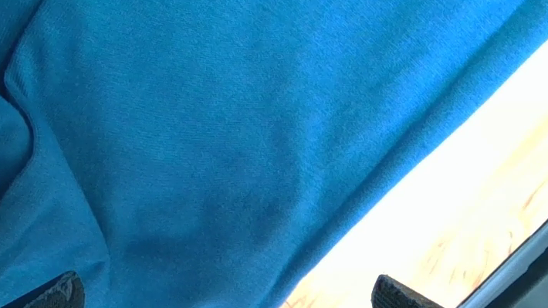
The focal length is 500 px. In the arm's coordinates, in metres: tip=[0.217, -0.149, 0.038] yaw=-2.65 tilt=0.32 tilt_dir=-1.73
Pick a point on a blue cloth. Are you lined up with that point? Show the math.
Blue cloth: at (130, 111)
Where the gripper would land: (207, 222)
Offset right in the image ≈ -0.023 m
Offset up in the image ≈ 0.044 m
Image right, in the arm's axes = (cos(yaw), sin(yaw)) = (cos(-2.65), sin(-2.65)) = (-0.882, -0.472)
Image up, in the arm's axes = (-sin(yaw), cos(yaw)) = (0.472, -0.882)
Move = offset right × image right + offset up × image up = -0.023 × (-0.882, -0.472) + 0.044 × (0.472, -0.882) = (0.041, -0.028) m
Goal = tip + move = (0.217, -0.149) + (0.041, -0.028) = (0.258, -0.177) m
Length of the move = √(0.041² + (-0.028)²) = 0.050 m
Lined up (within 0.02 m)? 0.050 ≥ 0.02, so no
